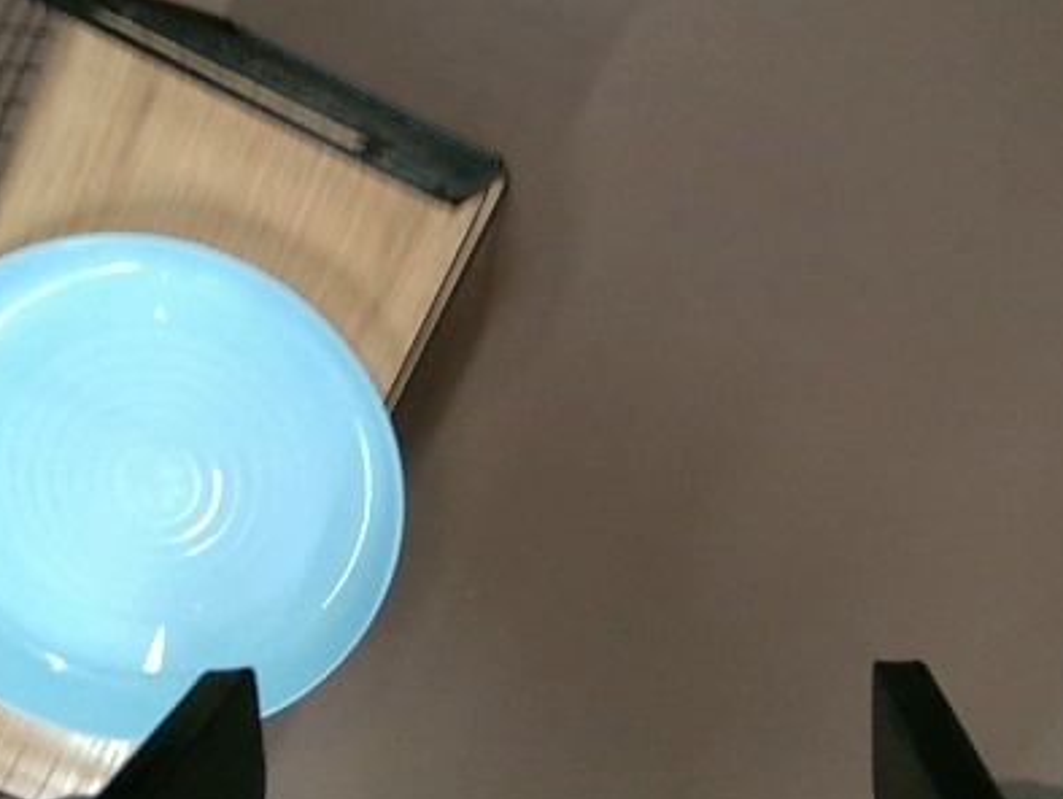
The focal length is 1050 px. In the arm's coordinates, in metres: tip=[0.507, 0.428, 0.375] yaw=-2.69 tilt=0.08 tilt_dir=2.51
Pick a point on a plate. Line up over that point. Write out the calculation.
Plate: pixel (130, 481)
Spot straight below the gripper: (580, 281)
Offset right in the picture: about -0.159 m
Offset up in the picture: about -0.039 m
Picture right, in the arm's axes = (cos(yaw), sin(yaw)) = (cos(-2.69), sin(-2.69)) = (-0.900, -0.436)
Picture up, in the arm's axes = (-sin(yaw), cos(yaw)) = (0.436, -0.900)
Move = offset right * picture right + offset up * picture up = -0.159 * (-0.900, -0.436) + (-0.039) * (0.436, -0.900) = (0.126, 0.104) m
Goal = tip + move = (0.507, 0.428) + (0.126, 0.104) = (0.633, 0.532) m
Length of the move = sqrt(0.126^2 + 0.104^2) = 0.163 m
Lined up to begin with (within 0.02 m)? 0.163 >= 0.02, so no
